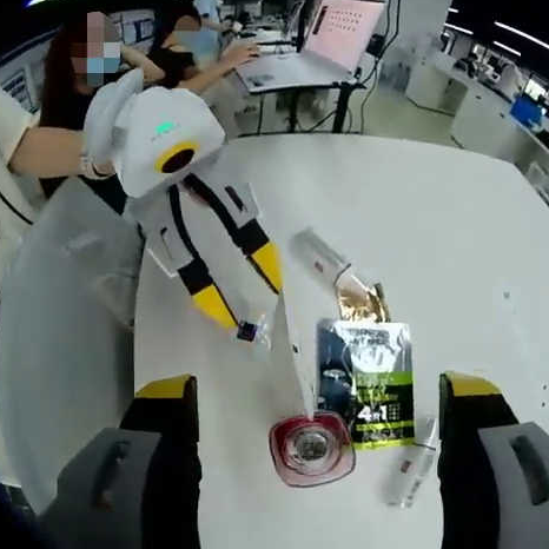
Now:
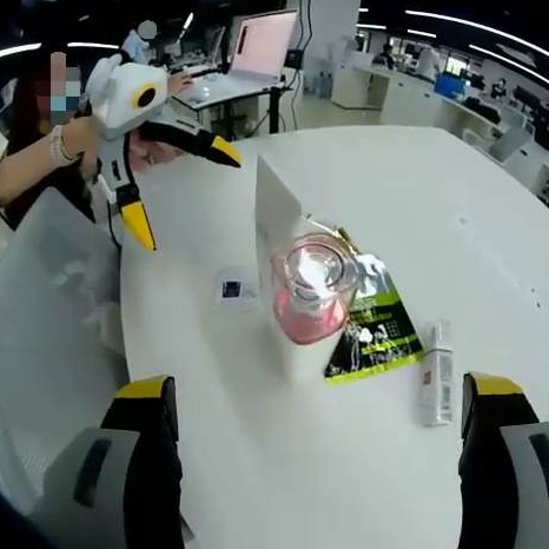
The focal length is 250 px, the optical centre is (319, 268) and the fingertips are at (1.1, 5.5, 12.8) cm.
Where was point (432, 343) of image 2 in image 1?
[423, 438]
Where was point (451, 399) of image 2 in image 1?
[418, 490]
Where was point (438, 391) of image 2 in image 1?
[410, 481]
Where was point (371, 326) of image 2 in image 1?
[374, 406]
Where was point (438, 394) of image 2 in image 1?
[409, 484]
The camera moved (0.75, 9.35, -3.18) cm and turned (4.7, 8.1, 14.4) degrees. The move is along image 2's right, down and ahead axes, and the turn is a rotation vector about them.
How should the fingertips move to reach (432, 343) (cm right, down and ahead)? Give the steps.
Same point in image 1: (423, 438)
Lens distortion: too large to triangulate
Estimated depth ≈ 25.0 cm
Right of the camera ≈ 12.7 cm
Down from the camera ≈ 8.4 cm
Offset = (right, down, depth) - fingertips = (12.7, 8.4, 25.0) - (1.1, 5.5, 12.8) = (11.6, 2.9, 12.2) cm
Is that point where the fingertips would close? no
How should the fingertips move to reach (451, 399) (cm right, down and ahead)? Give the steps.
Same point in image 1: (418, 490)
Lens distortion: too large to triangulate
Estimated depth ≈ 20.1 cm
Right of the camera ≈ 13.4 cm
Down from the camera ≈ 13.3 cm
Offset = (right, down, depth) - fingertips = (13.4, 13.3, 20.1) - (1.1, 5.5, 12.8) = (12.3, 7.8, 7.3) cm
Is that point where the fingertips would close? no
